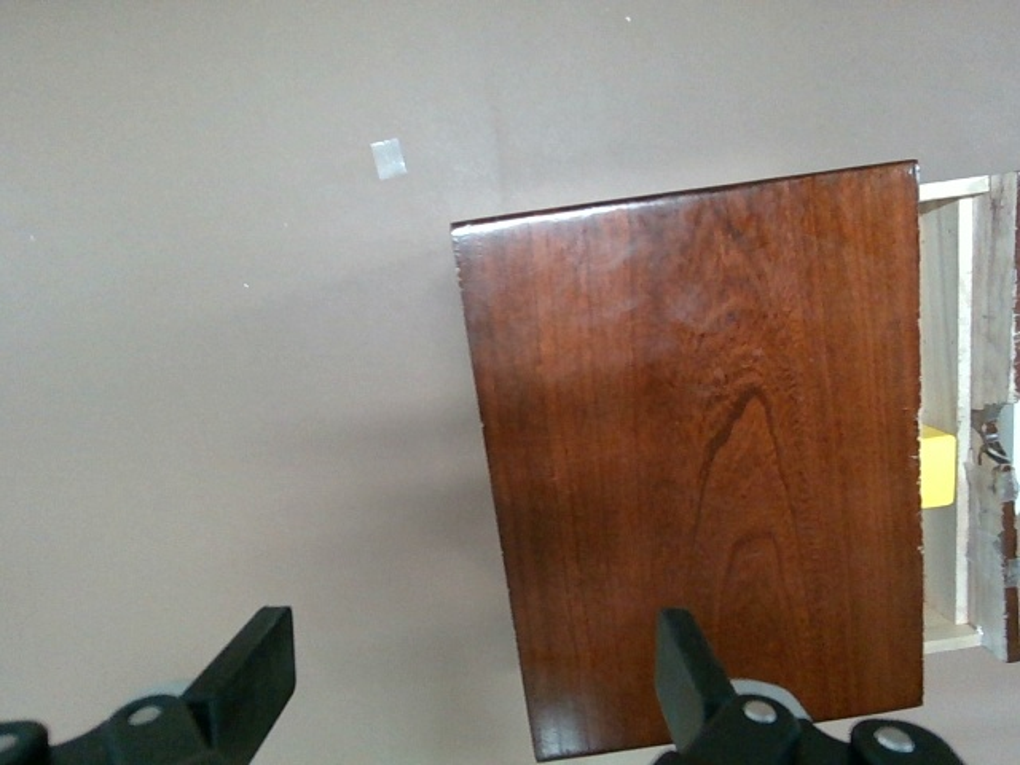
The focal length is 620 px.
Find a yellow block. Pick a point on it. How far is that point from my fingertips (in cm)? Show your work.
Where the fingertips would meet: pixel (476, 622), depth ~ 16.4 cm
Yellow block: pixel (936, 445), depth ~ 40.8 cm
Ahead = object depth - fingertip depth = 40.8 - 16.4 = 24.4 cm
Right of the fingertips ~ 29.1 cm
Down from the fingertips ~ -2.5 cm
Total distance = sqrt(ahead**2 + right**2 + down**2) = sqrt(24.4**2 + 29.1**2 + (-2.5)**2) = 38.1 cm
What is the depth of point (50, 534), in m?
0.581
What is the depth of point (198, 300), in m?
0.542
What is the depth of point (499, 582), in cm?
60.1
